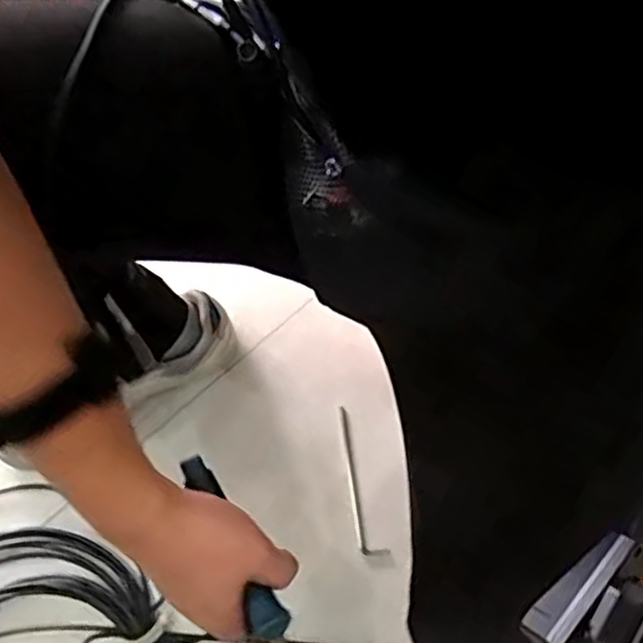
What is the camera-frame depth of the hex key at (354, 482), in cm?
71.7
